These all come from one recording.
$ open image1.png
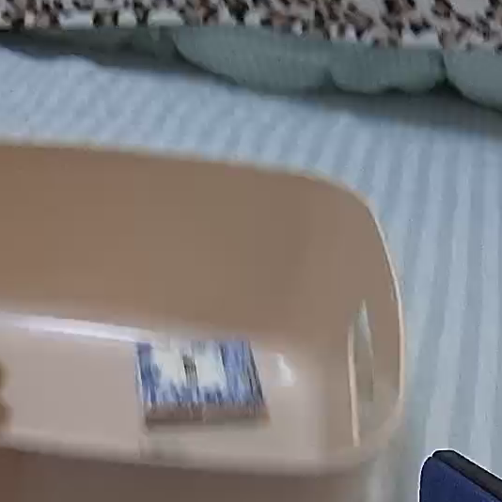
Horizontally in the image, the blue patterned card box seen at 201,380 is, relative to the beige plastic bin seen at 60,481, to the right.
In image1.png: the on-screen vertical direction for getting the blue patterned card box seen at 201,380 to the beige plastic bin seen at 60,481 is down
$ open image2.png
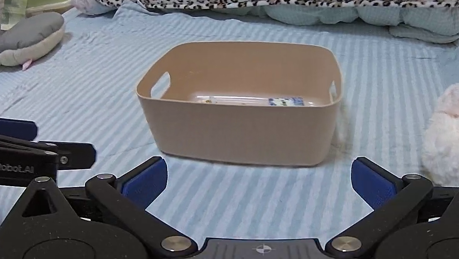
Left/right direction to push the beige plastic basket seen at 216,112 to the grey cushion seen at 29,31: left.
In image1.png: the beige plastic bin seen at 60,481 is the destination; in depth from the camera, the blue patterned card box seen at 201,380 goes closer
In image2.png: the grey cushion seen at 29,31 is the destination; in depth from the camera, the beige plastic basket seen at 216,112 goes farther
